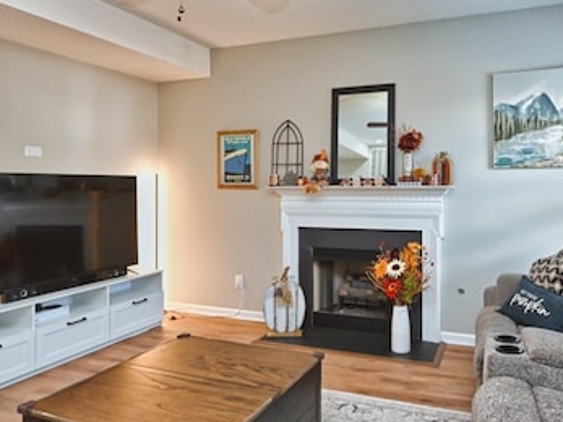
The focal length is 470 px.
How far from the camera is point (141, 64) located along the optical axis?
4337 mm

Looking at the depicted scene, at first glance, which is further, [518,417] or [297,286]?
[297,286]

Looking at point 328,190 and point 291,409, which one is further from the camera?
point 328,190

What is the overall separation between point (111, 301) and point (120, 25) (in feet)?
7.42

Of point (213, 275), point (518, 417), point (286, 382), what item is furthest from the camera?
point (213, 275)

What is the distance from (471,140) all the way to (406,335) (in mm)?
1664

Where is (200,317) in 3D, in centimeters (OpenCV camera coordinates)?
(-80, 108, 490)

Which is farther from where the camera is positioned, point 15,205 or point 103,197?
point 103,197

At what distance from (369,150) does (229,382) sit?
2.58 metres

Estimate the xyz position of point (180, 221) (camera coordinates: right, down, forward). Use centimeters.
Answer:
(-103, 11, 506)

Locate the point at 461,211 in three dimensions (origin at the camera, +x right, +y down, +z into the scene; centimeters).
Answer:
(151, 1, 375)

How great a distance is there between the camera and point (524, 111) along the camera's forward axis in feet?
11.3

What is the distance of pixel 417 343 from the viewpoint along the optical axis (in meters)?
3.82

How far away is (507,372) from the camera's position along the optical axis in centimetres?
197

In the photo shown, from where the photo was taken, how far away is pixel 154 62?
4.28m

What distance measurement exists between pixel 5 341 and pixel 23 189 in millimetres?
1031

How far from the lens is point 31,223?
11.7 ft

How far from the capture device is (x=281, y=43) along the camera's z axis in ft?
14.6

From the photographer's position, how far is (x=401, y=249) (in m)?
3.96

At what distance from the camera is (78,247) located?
12.7ft

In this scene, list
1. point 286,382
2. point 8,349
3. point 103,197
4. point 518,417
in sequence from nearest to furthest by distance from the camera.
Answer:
point 518,417 < point 286,382 < point 8,349 < point 103,197

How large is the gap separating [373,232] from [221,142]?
1.82 meters

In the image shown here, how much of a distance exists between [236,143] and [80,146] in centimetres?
138
